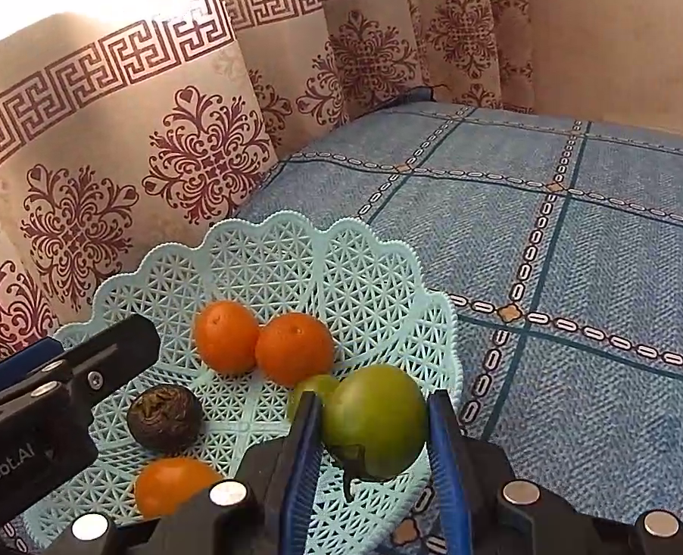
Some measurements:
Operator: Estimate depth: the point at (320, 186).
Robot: 37.7 centimetres
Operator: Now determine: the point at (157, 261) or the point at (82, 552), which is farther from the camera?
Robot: the point at (157, 261)
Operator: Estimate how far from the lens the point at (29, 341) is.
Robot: 25.0 centimetres
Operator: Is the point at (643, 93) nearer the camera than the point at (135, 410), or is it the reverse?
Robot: the point at (135, 410)
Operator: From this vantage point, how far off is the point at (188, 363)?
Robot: 26.2 centimetres
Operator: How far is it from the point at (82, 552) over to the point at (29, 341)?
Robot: 25.0 centimetres
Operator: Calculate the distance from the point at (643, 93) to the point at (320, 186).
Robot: 86.7 centimetres
